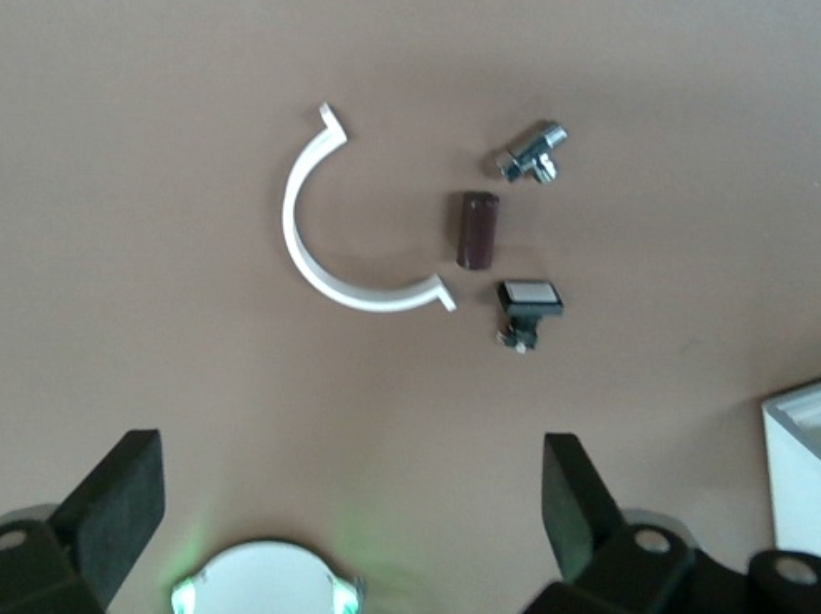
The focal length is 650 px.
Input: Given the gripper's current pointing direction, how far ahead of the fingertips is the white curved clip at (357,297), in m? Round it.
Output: 0.38 metres
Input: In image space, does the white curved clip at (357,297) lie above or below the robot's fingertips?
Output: above
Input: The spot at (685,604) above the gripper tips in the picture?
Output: no
